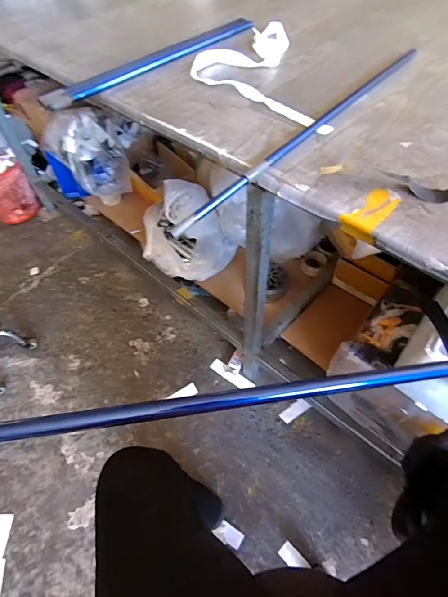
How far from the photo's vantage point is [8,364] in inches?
48.16

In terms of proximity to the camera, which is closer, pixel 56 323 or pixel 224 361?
pixel 224 361

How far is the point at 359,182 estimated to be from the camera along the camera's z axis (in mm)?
498

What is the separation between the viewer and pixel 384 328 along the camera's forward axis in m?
0.93

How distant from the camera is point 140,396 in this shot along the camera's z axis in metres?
1.15

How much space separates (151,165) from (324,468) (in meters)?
1.29

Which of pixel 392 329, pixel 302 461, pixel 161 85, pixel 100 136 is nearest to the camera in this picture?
pixel 161 85

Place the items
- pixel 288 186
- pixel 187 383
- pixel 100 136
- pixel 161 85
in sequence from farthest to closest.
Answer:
pixel 100 136, pixel 187 383, pixel 161 85, pixel 288 186

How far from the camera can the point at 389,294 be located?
38.95 inches

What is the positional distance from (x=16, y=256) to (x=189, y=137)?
1.35 m

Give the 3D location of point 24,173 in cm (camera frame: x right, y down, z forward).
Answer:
(-84.9, -53.4, 152.6)

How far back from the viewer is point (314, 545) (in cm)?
91.0

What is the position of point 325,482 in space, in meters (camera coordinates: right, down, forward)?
(0.281, 0.510, 0.991)

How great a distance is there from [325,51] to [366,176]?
42.5 cm

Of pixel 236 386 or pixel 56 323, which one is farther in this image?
pixel 56 323

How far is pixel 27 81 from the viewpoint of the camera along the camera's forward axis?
1494 mm

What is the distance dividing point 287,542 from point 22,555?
679 mm

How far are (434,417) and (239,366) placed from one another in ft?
1.83

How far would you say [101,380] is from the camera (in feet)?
3.88

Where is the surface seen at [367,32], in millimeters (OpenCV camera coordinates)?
(330, -610, 821)

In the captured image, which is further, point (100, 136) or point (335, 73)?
point (100, 136)

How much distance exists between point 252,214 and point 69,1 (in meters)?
1.11

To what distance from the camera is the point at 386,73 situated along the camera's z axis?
0.70 metres
